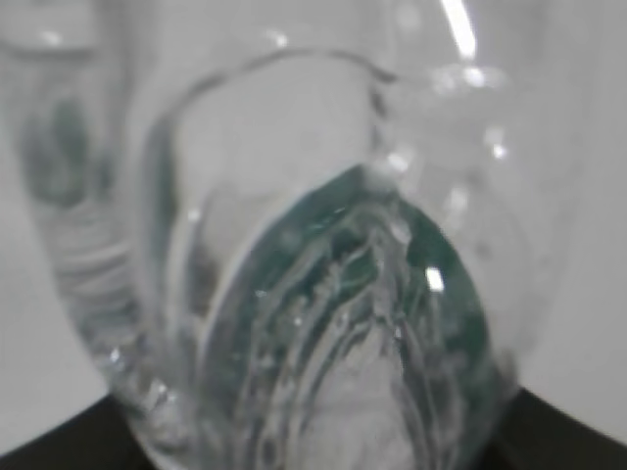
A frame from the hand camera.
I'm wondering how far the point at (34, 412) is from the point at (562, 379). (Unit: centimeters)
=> 33.0 cm
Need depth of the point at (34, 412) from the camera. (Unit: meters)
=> 0.263 m
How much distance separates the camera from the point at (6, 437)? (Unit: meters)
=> 0.251 m
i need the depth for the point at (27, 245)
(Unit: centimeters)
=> 25.1 cm
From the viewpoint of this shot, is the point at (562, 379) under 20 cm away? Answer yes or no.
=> No
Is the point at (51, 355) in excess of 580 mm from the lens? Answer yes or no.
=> No
